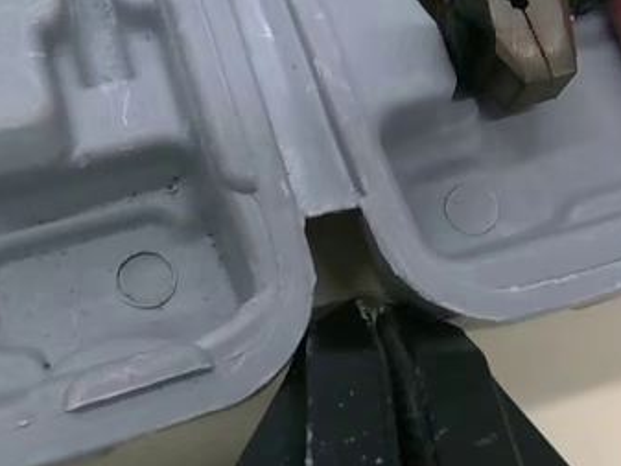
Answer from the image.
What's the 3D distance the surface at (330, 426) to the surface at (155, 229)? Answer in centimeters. 4.5 centimeters
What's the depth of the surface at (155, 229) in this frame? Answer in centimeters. 10.0 centimeters
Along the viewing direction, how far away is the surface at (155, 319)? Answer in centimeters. 9.7 centimeters
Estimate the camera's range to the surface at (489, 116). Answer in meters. 0.109 meters
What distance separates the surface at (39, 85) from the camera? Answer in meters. 0.092 meters
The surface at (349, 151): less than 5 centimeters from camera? nope
